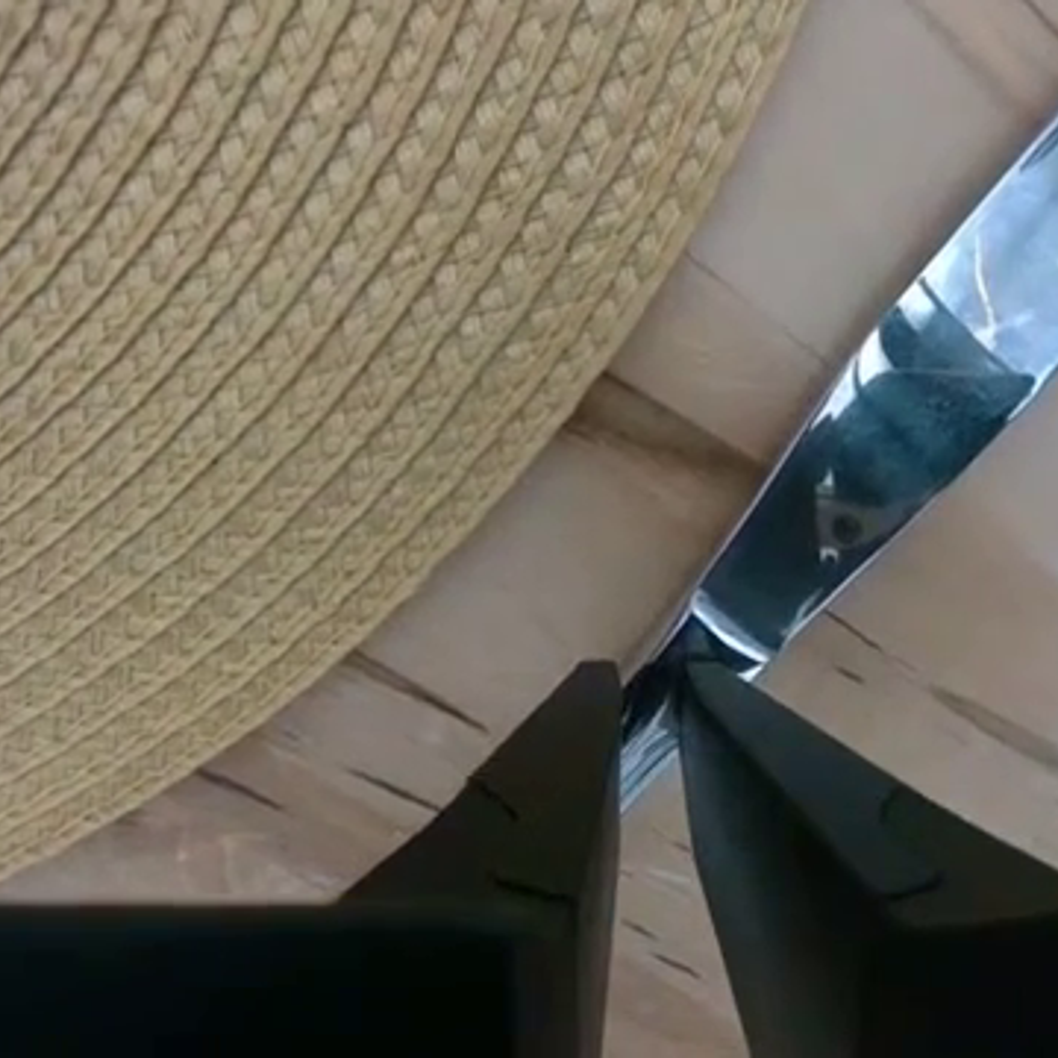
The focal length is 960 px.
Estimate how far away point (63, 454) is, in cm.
10.3
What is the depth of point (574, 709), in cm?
9.1
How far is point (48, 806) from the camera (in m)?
0.12
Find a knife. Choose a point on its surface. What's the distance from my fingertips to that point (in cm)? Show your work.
Where the fingertips would meet: pixel (648, 697), depth ≈ 10.9 cm
Knife: pixel (991, 327), depth ≈ 10.2 cm
Ahead = object depth - fingertip depth = 10.2 - 10.9 = -0.7 cm
Right of the fingertips ≈ 3.6 cm
Down from the fingertips ≈ -4.1 cm
Distance = √(ahead² + right² + down²) = √((-0.7)² + 3.6² + (-4.1)²) = 5.5 cm
